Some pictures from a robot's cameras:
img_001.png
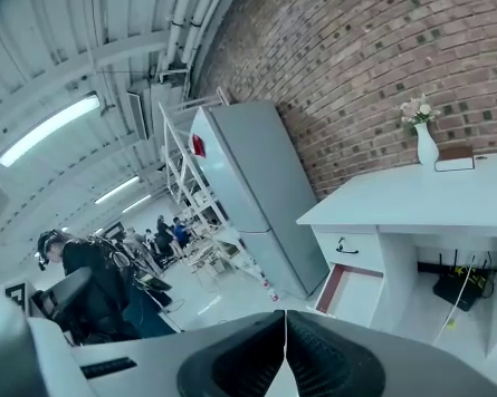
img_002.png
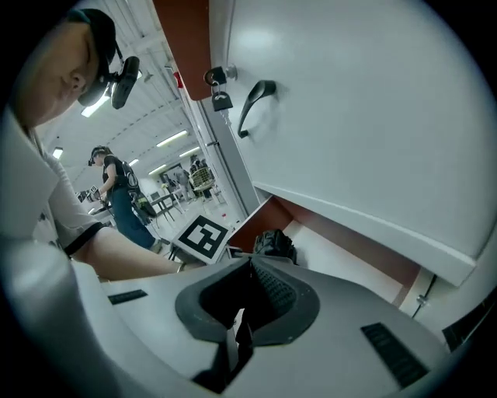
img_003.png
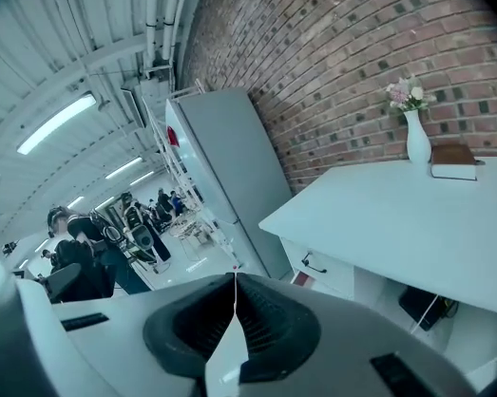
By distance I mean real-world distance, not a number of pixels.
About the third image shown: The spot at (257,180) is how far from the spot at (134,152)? 435.4 centimeters
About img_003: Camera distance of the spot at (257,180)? 96.2 centimeters
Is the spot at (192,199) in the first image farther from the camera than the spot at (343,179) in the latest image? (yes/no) yes
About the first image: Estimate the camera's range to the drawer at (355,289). 66.1 centimeters
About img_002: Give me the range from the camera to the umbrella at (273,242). 20.1 centimeters
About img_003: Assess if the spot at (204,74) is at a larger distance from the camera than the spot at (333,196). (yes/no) yes
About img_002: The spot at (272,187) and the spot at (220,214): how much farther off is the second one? 155.4 centimeters
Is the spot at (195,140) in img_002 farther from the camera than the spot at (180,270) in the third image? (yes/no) yes
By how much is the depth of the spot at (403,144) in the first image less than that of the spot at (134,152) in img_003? 273.2 centimeters
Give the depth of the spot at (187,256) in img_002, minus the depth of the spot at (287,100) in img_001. -104.1 centimeters
